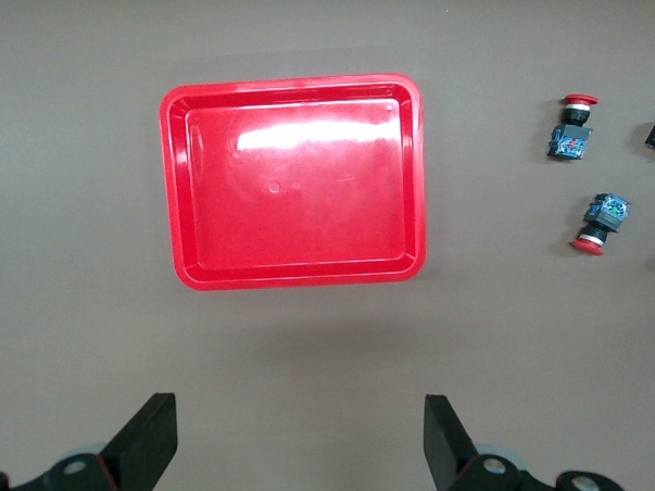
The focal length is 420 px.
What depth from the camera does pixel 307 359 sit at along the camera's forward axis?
602mm

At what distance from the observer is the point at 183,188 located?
1.820 feet

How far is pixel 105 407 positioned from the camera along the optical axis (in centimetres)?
61.6

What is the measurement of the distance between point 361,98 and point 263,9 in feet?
0.56

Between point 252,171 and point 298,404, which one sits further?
point 298,404

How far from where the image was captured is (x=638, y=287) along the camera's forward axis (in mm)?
583

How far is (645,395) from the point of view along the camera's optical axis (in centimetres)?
60.2

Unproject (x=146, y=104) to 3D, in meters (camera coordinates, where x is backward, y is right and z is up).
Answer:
(-0.557, -0.241, 0.187)

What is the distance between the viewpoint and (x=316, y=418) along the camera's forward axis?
61.4 centimetres

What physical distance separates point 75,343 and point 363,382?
419mm

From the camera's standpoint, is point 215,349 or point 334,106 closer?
point 334,106

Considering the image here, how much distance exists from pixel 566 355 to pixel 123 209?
656 millimetres

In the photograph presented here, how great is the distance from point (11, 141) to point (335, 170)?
0.44m

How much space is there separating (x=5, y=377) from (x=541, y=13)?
0.90m

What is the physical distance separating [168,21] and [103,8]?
3.38 inches

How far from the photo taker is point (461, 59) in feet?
1.79

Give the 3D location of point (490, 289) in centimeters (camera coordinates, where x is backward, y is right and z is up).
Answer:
(-58.5, 22.7, -6.1)

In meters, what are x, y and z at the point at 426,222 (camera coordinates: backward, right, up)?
(-0.573, 0.135, 0.032)

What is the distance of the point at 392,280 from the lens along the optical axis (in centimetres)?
55.8

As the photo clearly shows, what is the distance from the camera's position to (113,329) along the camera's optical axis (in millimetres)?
600
